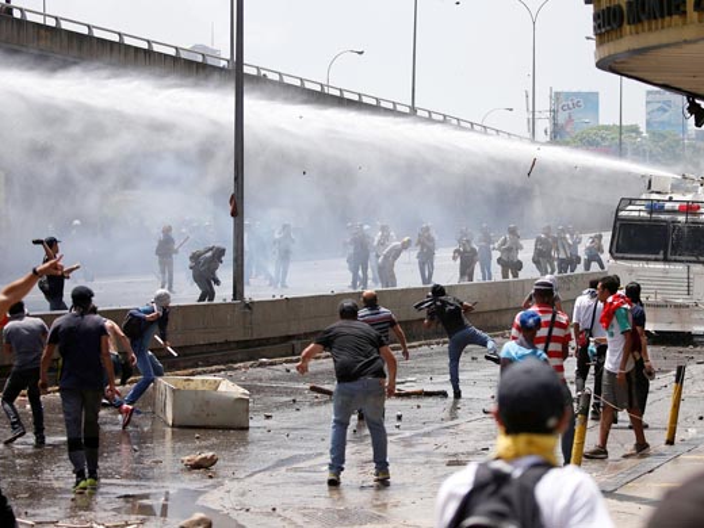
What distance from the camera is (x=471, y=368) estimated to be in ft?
73.3

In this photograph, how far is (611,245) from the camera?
26.2 meters

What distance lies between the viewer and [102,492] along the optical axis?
35.7 ft

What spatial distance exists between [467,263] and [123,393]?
20.0 meters

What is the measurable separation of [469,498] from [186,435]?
1081 centimetres

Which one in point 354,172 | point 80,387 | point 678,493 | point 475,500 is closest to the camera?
point 678,493

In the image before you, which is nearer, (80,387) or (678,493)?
(678,493)

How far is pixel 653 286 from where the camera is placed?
2585cm

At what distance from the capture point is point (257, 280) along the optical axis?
124 feet

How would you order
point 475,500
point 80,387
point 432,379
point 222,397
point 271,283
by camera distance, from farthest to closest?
point 271,283 → point 432,379 → point 222,397 → point 80,387 → point 475,500

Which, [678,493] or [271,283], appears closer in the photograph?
[678,493]

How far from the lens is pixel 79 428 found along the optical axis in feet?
35.2

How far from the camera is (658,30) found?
1062cm

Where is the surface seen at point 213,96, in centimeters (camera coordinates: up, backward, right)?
(492, -4242, -408)

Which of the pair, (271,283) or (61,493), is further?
(271,283)

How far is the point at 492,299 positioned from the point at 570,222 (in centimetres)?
3559

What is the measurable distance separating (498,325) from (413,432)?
56.2ft

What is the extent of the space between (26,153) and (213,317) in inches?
792

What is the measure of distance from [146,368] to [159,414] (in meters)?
0.50

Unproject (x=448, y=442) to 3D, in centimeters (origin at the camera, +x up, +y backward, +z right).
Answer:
(-170, -1377, 93)

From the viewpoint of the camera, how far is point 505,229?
216ft

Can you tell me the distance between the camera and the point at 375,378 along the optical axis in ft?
36.6

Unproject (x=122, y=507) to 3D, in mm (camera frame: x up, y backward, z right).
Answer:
(-1730, -10269, -1633)
